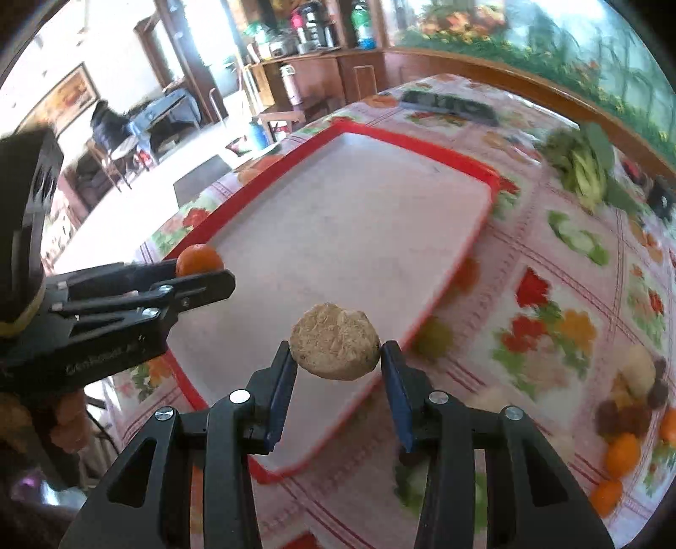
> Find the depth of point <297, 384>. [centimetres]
~15.4 cm
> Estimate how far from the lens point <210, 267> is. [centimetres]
~14.6 cm
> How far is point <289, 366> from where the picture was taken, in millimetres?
~102 mm
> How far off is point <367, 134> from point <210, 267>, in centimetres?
~23.2 cm
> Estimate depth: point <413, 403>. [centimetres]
~7.4 cm
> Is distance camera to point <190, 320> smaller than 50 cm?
Yes
